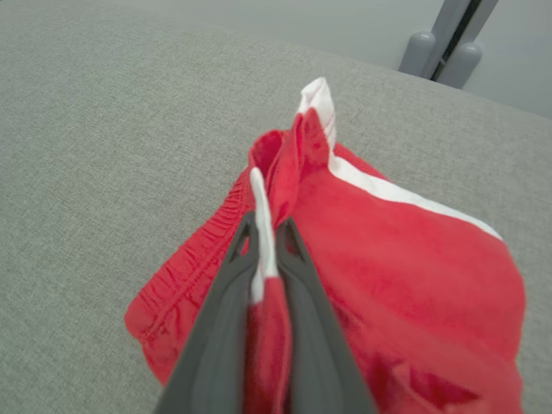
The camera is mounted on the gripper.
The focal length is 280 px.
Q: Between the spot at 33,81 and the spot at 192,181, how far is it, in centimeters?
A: ~20.6 centimetres
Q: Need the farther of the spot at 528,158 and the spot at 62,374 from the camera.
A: the spot at 528,158
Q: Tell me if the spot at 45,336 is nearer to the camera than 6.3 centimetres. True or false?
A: false
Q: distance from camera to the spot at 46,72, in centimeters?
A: ~25.4 centimetres
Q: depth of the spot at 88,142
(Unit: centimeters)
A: ~20.8 centimetres
